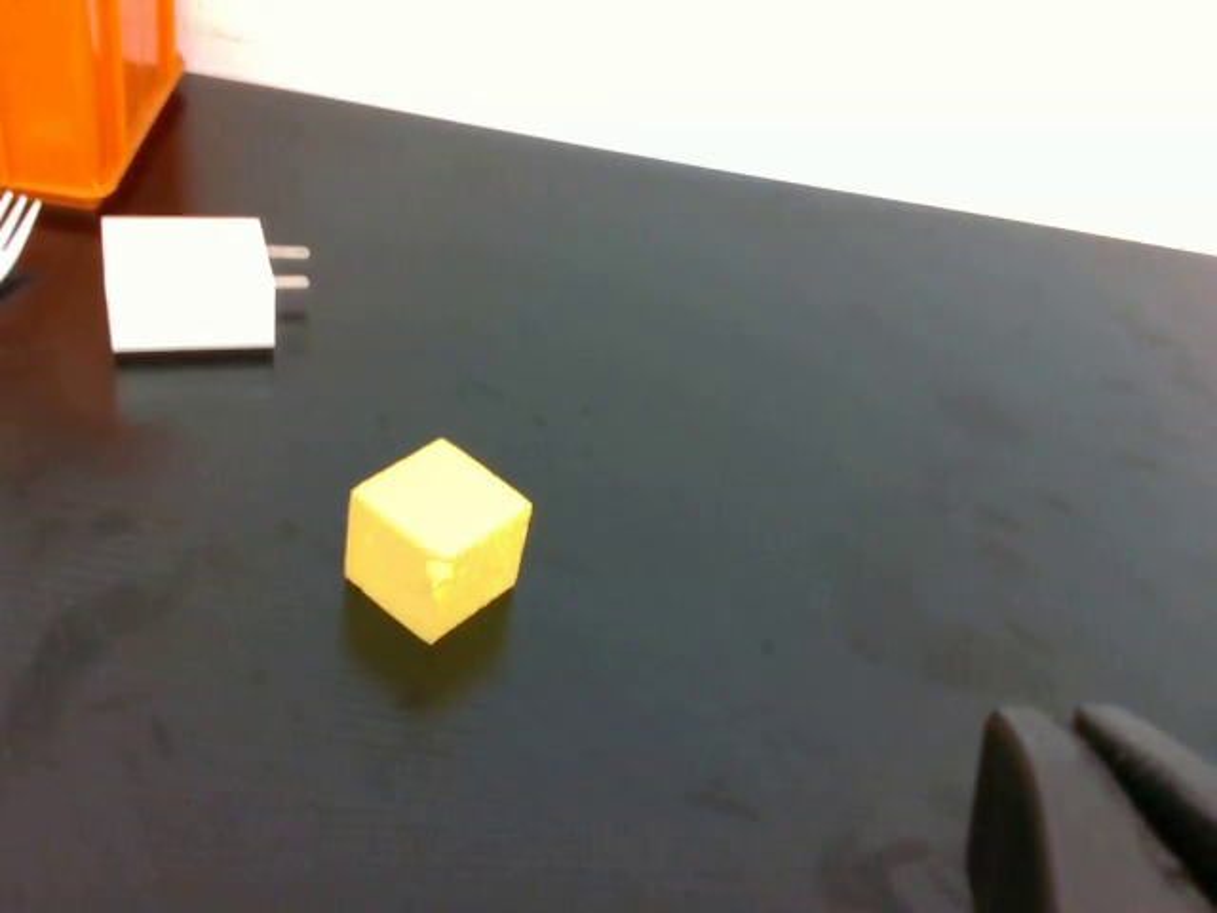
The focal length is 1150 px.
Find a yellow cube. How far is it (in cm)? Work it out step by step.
Pixel: (438, 537)
Edges: (379, 605), (487, 470)
Size in pixels = √((487 - 379)² + (605 - 470)²) = 173 px
True size ≈ 5.0 cm
Distance from the camera = focal length · true size / size in pixels = 1150 · 5.0 / 173 = 33.2 cm
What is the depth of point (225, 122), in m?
0.50
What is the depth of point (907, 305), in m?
0.53
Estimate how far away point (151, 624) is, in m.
0.31
